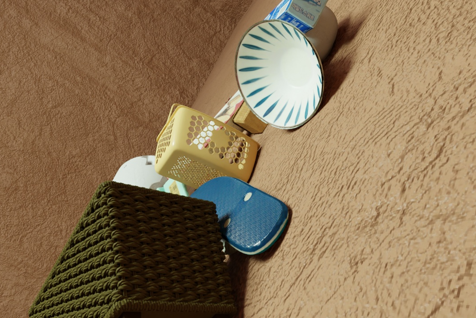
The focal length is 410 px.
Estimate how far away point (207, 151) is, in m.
0.75
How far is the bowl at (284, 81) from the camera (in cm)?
67.5
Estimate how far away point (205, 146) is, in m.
0.90
